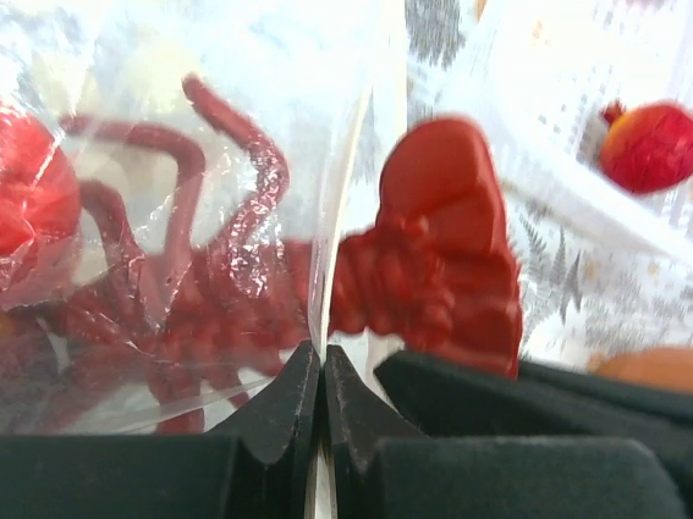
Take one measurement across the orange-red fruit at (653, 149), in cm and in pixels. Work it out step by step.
Real span ~ 6.2 cm
Opposite edges: (653, 104), (653, 191)
Span in the image = 191 - 104 = 87 px
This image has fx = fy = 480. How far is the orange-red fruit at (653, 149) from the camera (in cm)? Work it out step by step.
Depth = focal length * real span / span in the image = 480 * 6.2 / 87 = 34.2 cm
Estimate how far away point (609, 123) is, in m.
0.374
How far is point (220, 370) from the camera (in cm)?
24.9
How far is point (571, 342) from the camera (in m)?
0.391
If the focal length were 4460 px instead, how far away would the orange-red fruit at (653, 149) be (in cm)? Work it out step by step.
Depth = focal length * real span / span in the image = 4460 * 6.2 / 87 = 317.8 cm
